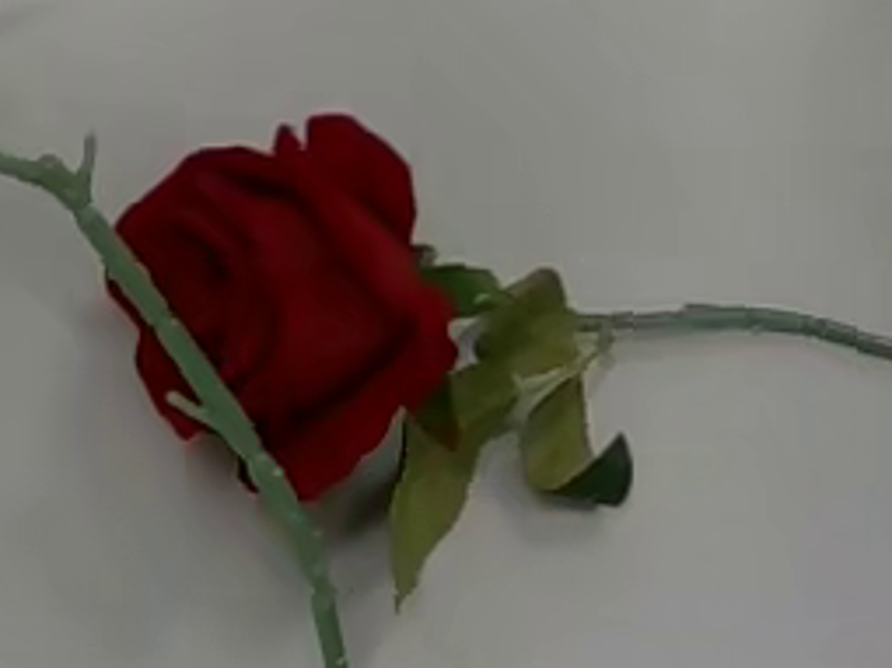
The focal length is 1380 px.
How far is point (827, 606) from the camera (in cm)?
40.7
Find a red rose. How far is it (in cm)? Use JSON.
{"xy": [316, 299], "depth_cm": 30.7}
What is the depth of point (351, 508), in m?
0.35
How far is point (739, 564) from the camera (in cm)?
40.0
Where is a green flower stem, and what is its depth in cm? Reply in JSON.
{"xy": [211, 400], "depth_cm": 29.4}
